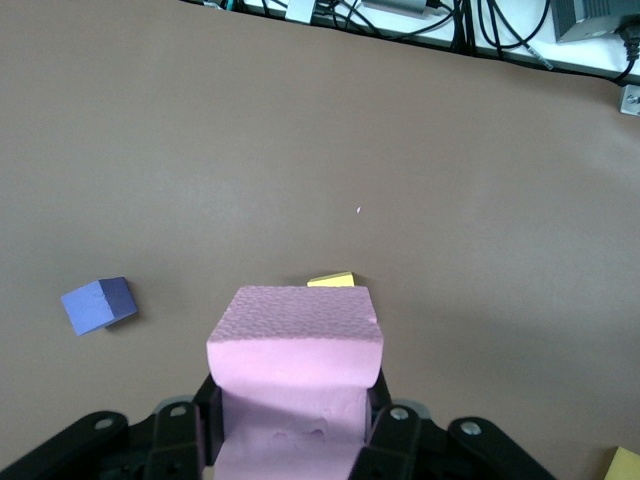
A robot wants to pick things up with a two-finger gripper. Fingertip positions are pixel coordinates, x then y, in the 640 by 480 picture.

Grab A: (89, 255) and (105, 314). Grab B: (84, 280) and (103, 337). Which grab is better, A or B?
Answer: B

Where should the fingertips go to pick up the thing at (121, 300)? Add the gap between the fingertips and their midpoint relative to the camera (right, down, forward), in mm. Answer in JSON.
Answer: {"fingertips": [[92, 279], [110, 330]], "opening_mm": 79, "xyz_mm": [-320, 88, 556]}

